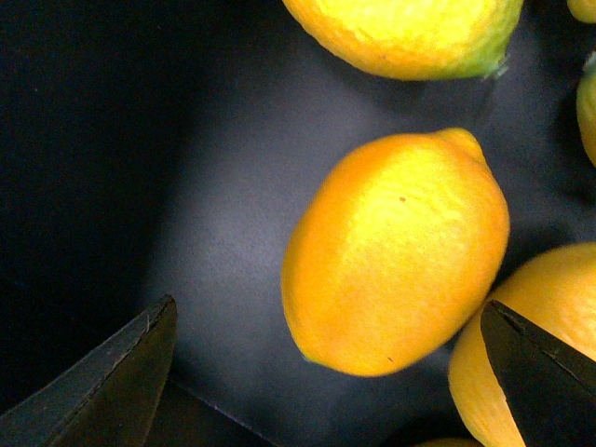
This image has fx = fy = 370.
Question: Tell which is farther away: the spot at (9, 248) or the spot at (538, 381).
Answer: the spot at (9, 248)

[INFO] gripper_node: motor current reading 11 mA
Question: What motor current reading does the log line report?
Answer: The log line reports a motor current reading of 11 mA.

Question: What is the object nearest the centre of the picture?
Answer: It is a rounded, yellow-orange fruit that resembles a lemon.

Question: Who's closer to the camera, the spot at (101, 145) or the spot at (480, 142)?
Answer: the spot at (480, 142)

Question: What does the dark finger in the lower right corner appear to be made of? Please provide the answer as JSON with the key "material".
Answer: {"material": "plastic or rubber"}

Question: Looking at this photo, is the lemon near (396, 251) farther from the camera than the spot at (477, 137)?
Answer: nope

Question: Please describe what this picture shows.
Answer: The picture shows several glossy yellow, lemon-like fruits on a dark surface, with two dark gripper fingers visible at the lower edges.

